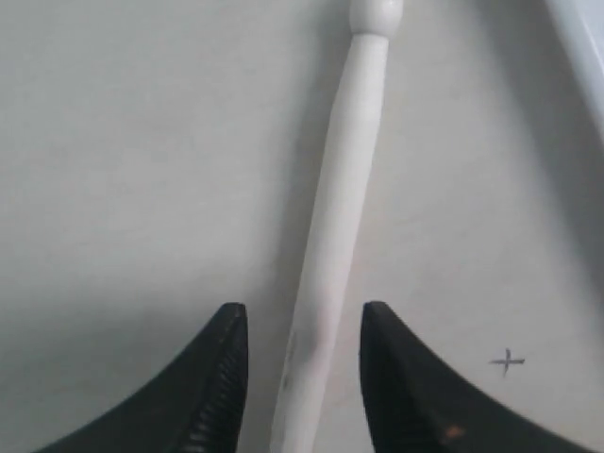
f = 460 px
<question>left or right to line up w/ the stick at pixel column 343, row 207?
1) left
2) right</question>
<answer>2) right</answer>
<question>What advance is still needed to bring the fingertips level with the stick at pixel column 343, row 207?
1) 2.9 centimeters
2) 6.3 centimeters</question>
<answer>1) 2.9 centimeters</answer>
